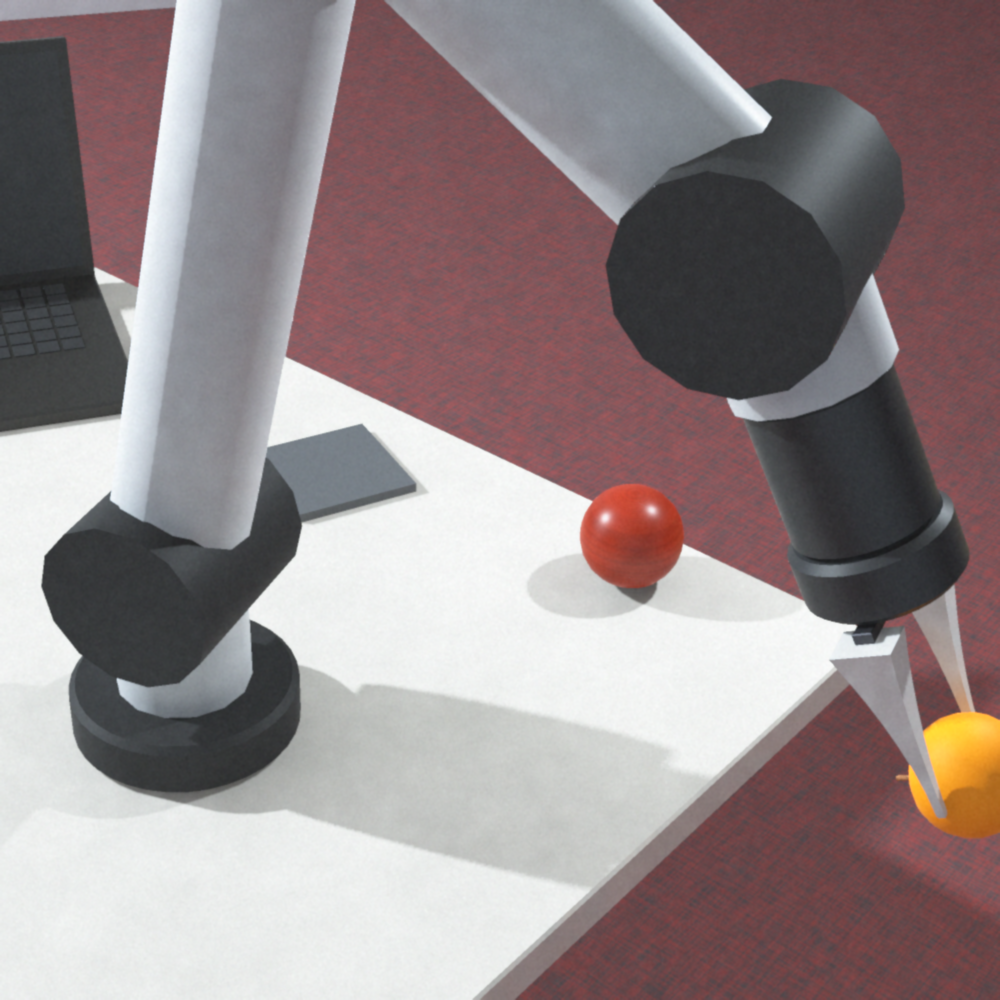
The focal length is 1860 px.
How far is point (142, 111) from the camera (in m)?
4.004
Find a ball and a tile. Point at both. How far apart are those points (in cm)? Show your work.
Ball: pixel (631, 536), depth ≈ 119.5 cm
Tile: pixel (339, 471), depth ≈ 133.2 cm
Offset across the image ≈ 20.4 cm
Depth offset = 133.2 - 119.5 = 13.7 cm
Distance = √(offset across the image² + depth offset²) = √(20.4² + 13.7²) = 24.6 cm
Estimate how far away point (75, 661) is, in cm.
115.7
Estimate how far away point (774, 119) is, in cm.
78.7
